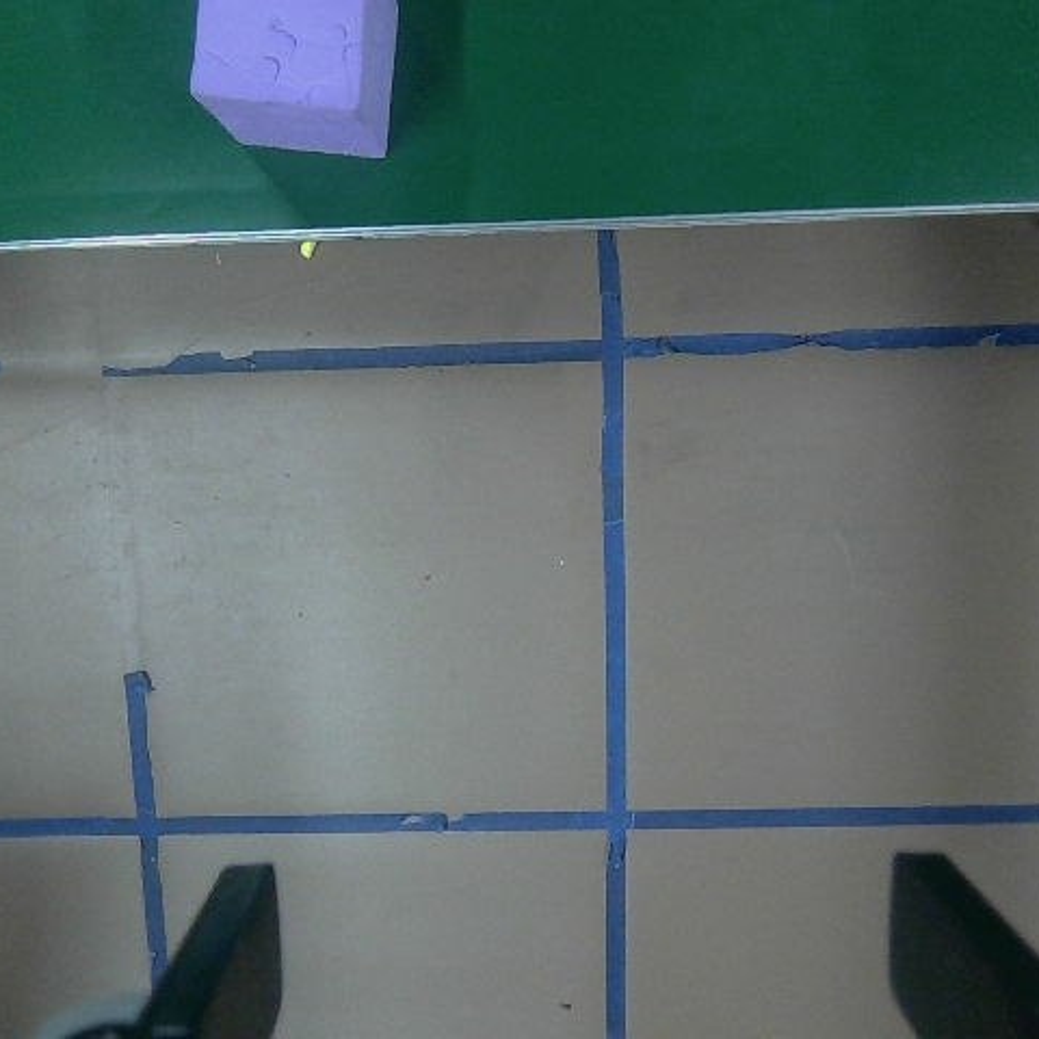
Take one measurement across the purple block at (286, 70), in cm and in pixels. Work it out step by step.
Actual size: about 7.0 cm
Edge pixels: (193, 63), (391, 79)
Size in the image = sqrt((391 - 193)^2 + (79 - 63)^2) = 199 px
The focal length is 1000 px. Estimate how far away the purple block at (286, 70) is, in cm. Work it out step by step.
Depth = focal length * actual size / size in the image = 1000 * 7.0 / 199 = 35.2 cm
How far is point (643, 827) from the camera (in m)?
0.519
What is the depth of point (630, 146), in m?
0.399
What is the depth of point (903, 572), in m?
0.495
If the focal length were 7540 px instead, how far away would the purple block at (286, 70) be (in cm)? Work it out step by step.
Depth = focal length * actual size / size in the image = 7540 * 7.0 / 199 = 265.2 cm
